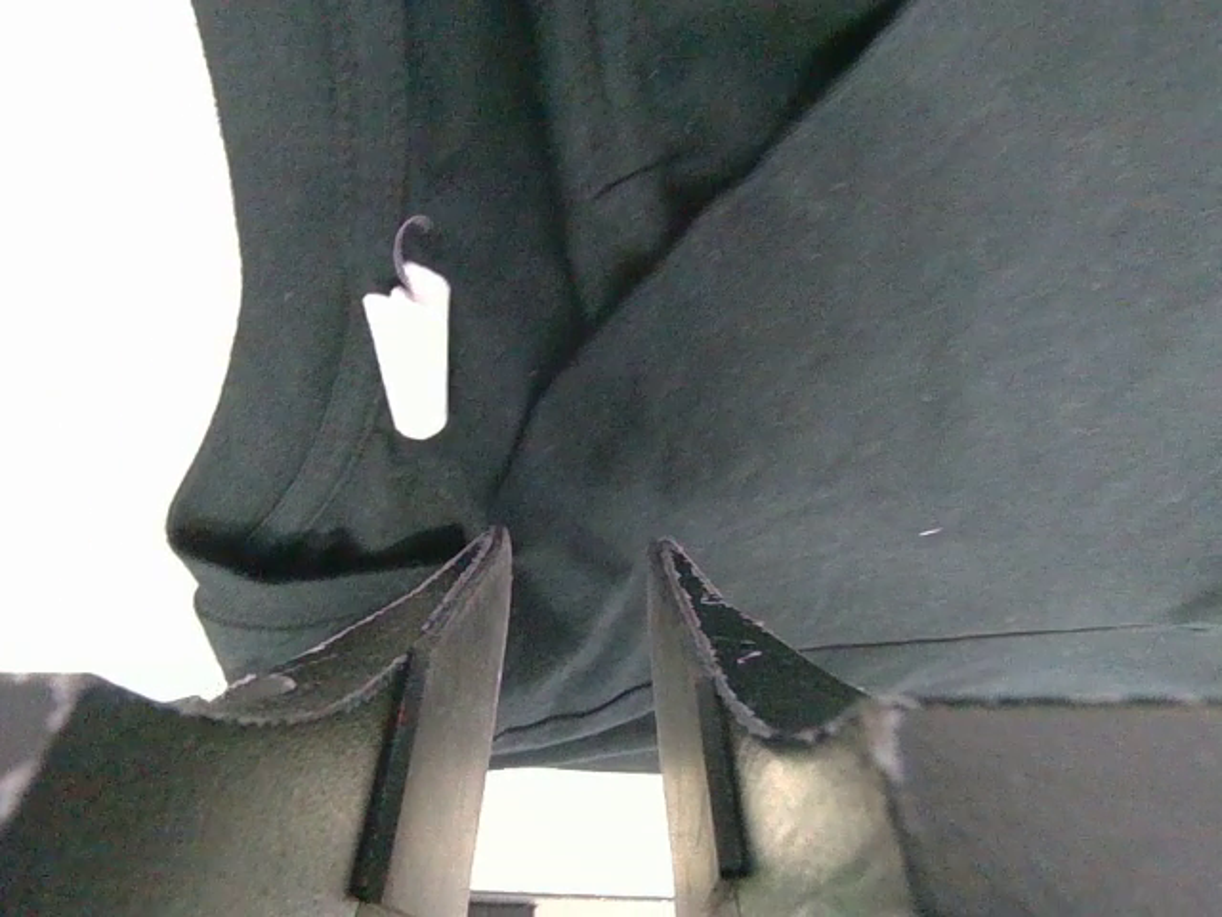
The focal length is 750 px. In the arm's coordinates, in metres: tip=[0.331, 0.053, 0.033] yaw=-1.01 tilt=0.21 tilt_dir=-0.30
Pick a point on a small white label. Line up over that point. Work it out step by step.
Small white label: pixel (409, 323)
Spot straight below the gripper: (570, 502)
Error right in the picture: about -0.027 m
Error up in the picture: about 0.044 m
Picture right, in the arm's axes = (cos(yaw), sin(yaw)) = (cos(-1.01), sin(-1.01)) = (0.532, -0.847)
Picture up, in the arm's axes = (-sin(yaw), cos(yaw)) = (0.847, 0.532)
Move = error right * picture right + error up * picture up = -0.027 * (0.532, -0.847) + 0.044 * (0.847, 0.532) = (0.023, 0.046) m
Goal = tip + move = (0.331, 0.053) + (0.023, 0.046) = (0.354, 0.099) m
Length of the move = sqrt(0.023^2 + 0.046^2) = 0.051 m
Lined up already (within 0.02 m)? 0.051 >= 0.02, so no
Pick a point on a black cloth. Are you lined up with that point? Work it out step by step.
Black cloth: pixel (837, 291)
Spot straight below the gripper: (570, 502)
Error right in the picture: about 0.051 m
Error up in the picture: about 0.045 m
Picture right, in the arm's axes = (cos(yaw), sin(yaw)) = (cos(-1.01), sin(-1.01)) = (0.532, -0.847)
Picture up, in the arm's axes = (-sin(yaw), cos(yaw)) = (0.847, 0.532)
Move = error right * picture right + error up * picture up = 0.051 * (0.532, -0.847) + 0.045 * (0.847, 0.532) = (0.065, -0.019) m
Goal = tip + move = (0.331, 0.053) + (0.065, -0.019) = (0.396, 0.034) m
Length of the move = sqrt(0.065^2 + (-0.019)^2) = 0.068 m
Lined up (within 0.02 m)? 0.068 >= 0.02, so no
